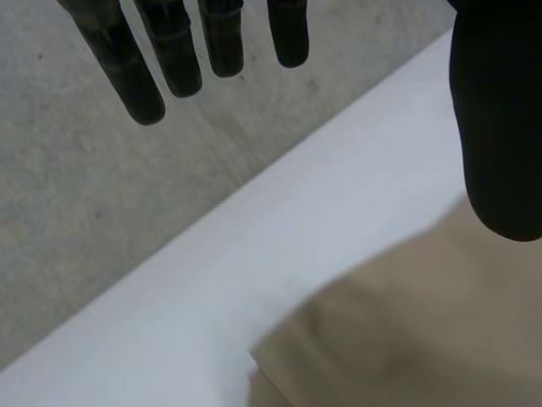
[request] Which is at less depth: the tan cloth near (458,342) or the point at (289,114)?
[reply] tan cloth near (458,342)
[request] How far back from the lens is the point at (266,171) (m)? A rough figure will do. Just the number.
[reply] 0.69
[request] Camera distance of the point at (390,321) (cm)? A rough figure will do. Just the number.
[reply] 27
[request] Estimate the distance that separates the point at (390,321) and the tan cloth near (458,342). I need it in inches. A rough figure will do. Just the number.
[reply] 2
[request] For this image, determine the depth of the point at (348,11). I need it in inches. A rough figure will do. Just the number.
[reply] 29
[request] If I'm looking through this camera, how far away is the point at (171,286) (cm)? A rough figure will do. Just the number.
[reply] 51
